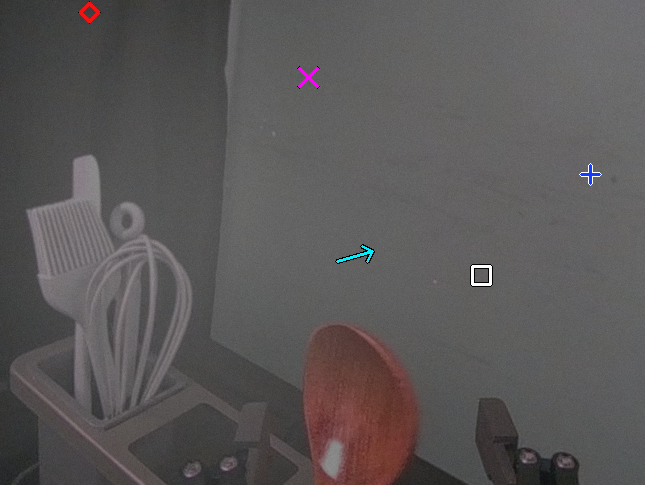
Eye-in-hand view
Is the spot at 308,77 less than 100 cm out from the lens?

Yes

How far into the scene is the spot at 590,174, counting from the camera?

61.2 cm

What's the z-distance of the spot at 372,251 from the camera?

80.1 cm

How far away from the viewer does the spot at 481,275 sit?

71.5 cm

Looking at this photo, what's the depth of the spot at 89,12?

71.9 cm

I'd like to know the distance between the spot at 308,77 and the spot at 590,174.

42.4 cm

